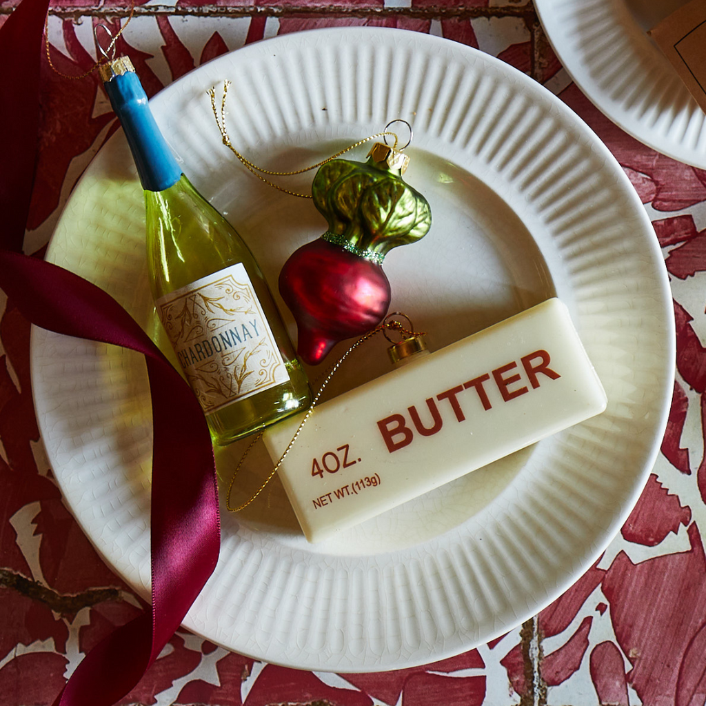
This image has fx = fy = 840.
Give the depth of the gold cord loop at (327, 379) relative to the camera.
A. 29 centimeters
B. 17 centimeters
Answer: A. 29 centimeters
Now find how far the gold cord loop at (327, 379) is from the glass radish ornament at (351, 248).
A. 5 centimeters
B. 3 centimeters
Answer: A. 5 centimeters
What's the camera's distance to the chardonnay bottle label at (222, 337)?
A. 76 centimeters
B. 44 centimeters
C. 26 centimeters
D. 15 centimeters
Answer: C. 26 centimeters
